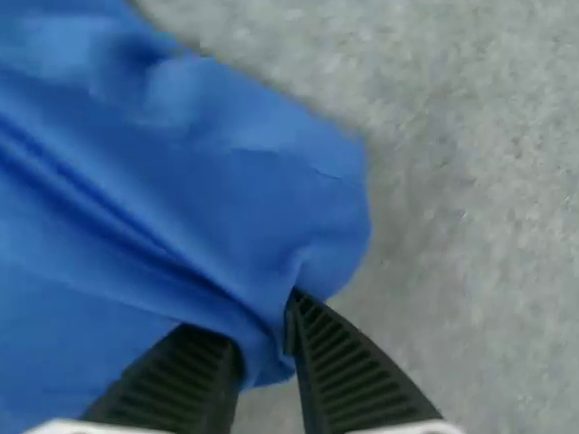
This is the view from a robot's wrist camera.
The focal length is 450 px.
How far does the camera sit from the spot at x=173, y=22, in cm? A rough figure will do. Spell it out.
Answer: twenty-one centimetres
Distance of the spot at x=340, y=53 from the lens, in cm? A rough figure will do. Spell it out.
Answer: twenty-four centimetres
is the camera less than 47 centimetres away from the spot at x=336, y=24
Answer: yes
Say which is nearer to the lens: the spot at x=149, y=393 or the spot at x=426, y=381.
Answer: the spot at x=149, y=393
